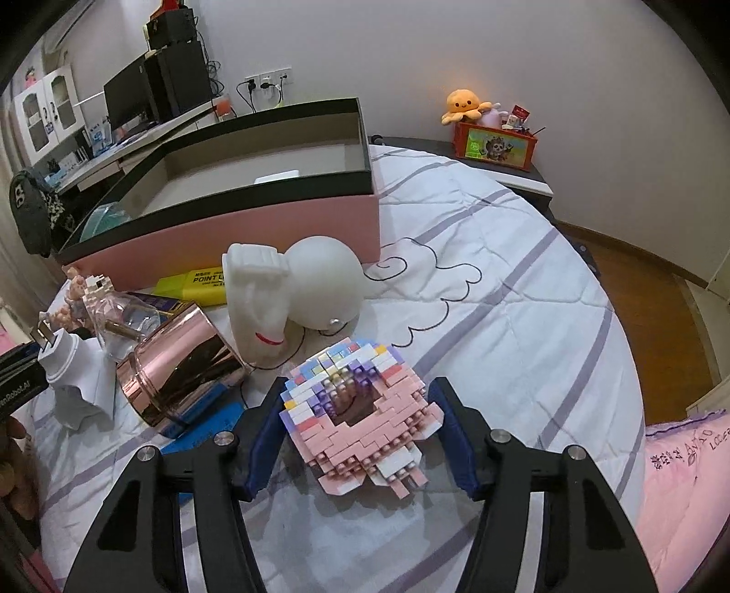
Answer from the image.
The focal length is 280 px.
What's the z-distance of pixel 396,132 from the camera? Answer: The depth is 43.0 inches.
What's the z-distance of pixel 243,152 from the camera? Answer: The depth is 11.7 inches.
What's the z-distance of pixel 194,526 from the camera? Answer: The depth is 3.2 inches.
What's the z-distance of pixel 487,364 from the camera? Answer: The depth is 4.8 inches.
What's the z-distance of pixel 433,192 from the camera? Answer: The depth is 8.2 inches.
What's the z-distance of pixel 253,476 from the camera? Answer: The depth is 2.5 inches.
